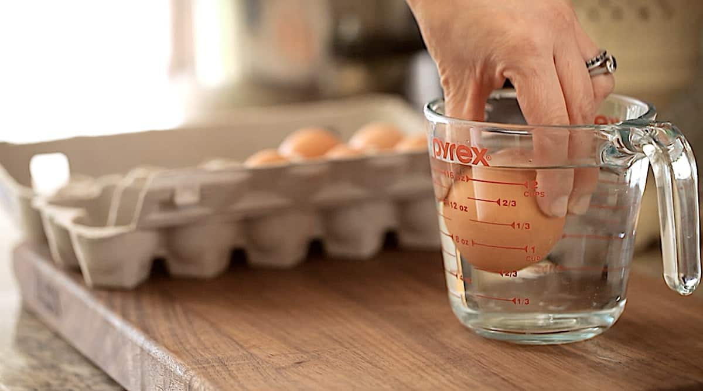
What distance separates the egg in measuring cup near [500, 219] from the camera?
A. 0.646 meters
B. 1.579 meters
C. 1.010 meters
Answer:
A
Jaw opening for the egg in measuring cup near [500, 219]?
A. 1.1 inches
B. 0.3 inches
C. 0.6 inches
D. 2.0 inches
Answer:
D
